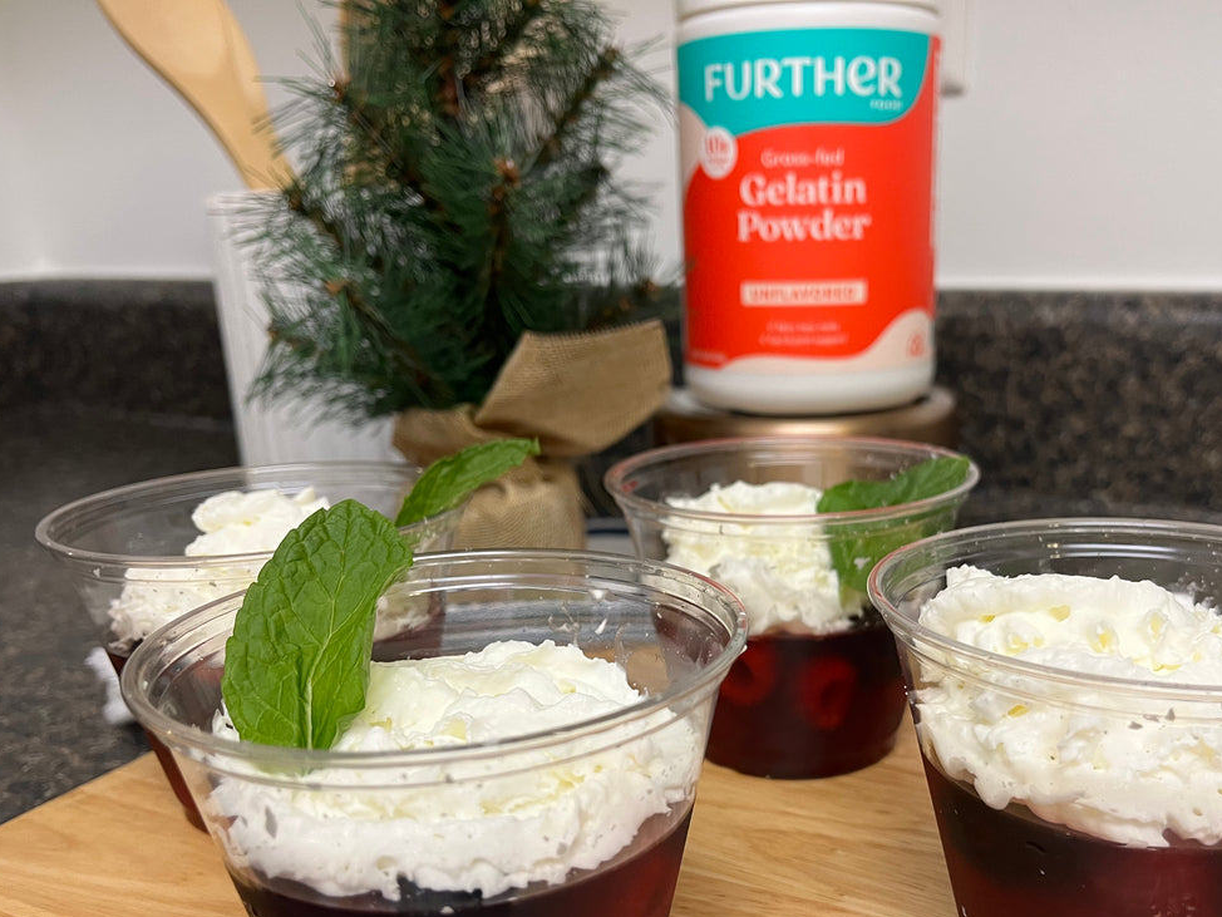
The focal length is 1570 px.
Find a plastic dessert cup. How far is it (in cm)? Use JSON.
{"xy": [166, 532], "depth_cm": 35.8}
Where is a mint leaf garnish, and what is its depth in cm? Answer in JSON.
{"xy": [310, 627], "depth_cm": 25.4}
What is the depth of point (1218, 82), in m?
0.428
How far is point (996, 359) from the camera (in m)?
0.465
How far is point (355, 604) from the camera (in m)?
0.258
